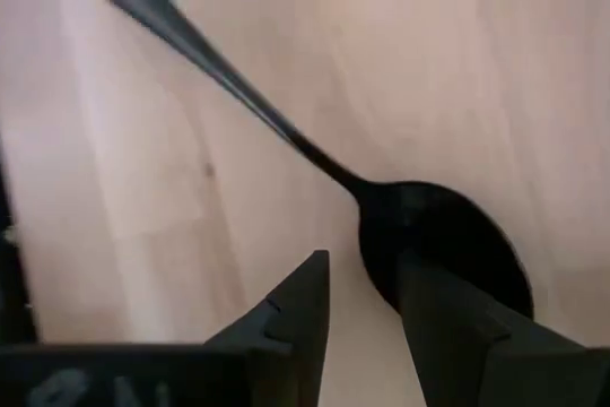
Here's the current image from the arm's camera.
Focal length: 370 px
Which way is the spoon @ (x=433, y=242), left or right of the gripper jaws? Right
